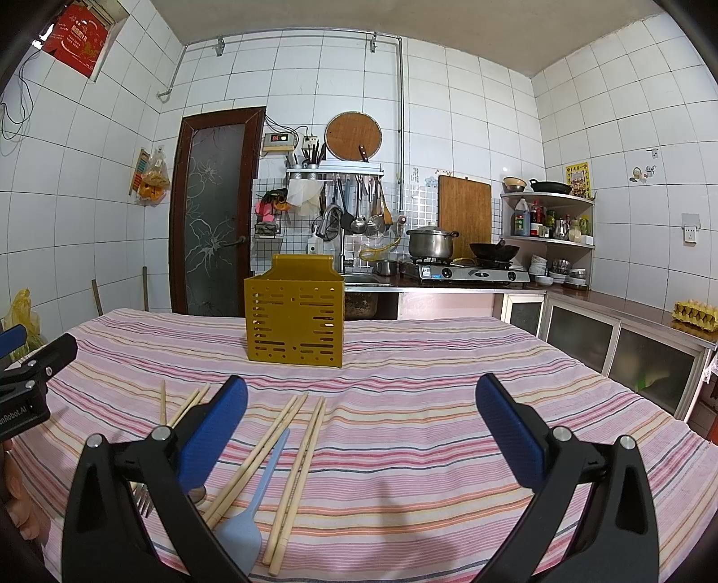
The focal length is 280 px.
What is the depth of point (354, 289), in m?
1.18
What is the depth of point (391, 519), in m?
0.14
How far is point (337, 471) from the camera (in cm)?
19.4
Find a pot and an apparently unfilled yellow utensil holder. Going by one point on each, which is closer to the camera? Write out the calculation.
Pot: at (427, 241), depth ~ 138.5 cm
Apparently unfilled yellow utensil holder: at (295, 302), depth ~ 39.5 cm
Compare the depths: 39.5 < 138.5
Answer: apparently unfilled yellow utensil holder
